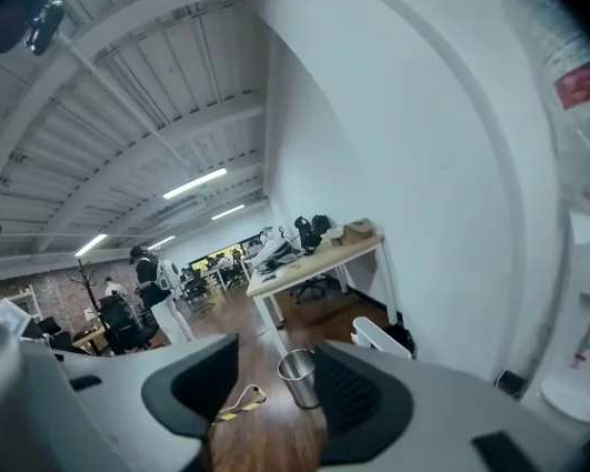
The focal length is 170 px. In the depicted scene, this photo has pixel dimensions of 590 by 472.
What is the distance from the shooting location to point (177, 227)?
4.324 metres

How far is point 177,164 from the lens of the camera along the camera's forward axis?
8.843 feet

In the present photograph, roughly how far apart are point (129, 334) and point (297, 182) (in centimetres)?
323.8

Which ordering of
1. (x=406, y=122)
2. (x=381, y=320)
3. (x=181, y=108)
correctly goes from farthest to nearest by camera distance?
(x=181, y=108) > (x=381, y=320) > (x=406, y=122)

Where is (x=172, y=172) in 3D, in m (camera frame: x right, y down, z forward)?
(-2.442, -1.349, 2.829)

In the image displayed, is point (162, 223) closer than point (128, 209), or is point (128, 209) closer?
point (128, 209)

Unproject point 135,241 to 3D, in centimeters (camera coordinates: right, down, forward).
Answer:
(-485.6, 6.6, 383.7)

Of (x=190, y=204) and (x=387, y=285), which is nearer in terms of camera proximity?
(x=387, y=285)

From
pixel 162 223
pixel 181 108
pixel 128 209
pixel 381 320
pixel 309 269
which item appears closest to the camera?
pixel 309 269

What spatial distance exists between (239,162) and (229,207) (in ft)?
5.077

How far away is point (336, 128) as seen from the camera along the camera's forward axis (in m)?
1.138

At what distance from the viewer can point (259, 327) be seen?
193.8 centimetres

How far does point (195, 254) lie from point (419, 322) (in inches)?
205.30

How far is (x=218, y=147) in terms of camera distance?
2892 millimetres

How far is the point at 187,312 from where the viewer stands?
11.979 ft

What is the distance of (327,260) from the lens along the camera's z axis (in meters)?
1.099

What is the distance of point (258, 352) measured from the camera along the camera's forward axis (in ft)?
4.617

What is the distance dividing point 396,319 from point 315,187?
1567 millimetres

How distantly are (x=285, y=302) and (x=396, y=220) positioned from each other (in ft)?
7.042

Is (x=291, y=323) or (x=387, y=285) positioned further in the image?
(x=291, y=323)

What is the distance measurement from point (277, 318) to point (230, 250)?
3.231 meters

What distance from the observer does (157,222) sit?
393.1 centimetres

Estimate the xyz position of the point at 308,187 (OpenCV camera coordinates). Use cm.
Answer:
(17.4, -62.6, 213.0)
